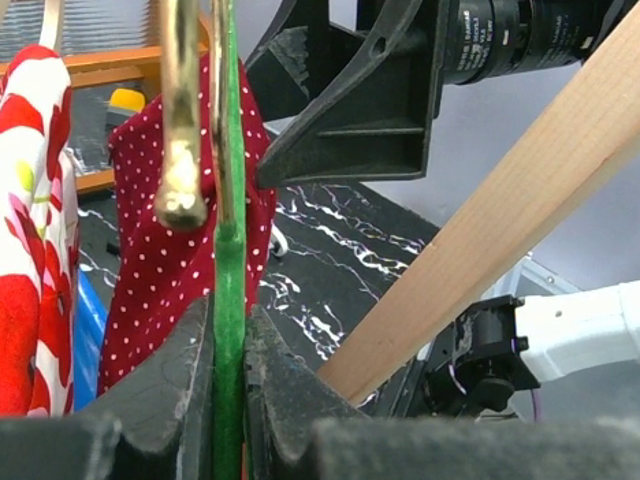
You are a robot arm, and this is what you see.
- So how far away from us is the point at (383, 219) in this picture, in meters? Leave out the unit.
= 0.815
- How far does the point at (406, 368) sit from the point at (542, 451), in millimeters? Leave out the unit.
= 652
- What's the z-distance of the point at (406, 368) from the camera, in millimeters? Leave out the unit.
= 668
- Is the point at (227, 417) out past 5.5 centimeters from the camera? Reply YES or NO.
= YES.
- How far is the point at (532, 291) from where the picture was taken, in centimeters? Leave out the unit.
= 83.9
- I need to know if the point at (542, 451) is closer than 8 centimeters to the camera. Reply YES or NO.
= YES.
